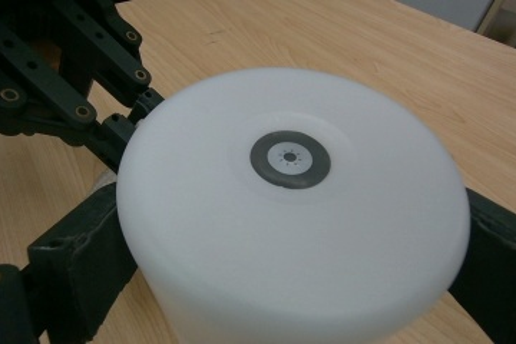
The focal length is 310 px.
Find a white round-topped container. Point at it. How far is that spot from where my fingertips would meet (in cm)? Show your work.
Where the fingertips would meet: at (276, 189), depth ≈ 11.2 cm
White round-topped container: at (306, 252), depth ≈ 5.5 cm
Ahead = object depth − fingertip depth = 5.5 − 11.2 = -5.7 cm
Right of the fingertips ≈ 0.1 cm
Down from the fingertips ≈ 0.8 cm
Total distance = √(ahead² + right² + down²) = √((-5.7)² + 0.1² + 0.8²) = 5.8 cm
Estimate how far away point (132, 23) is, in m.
0.388
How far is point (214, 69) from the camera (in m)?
0.323
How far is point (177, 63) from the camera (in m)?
0.330
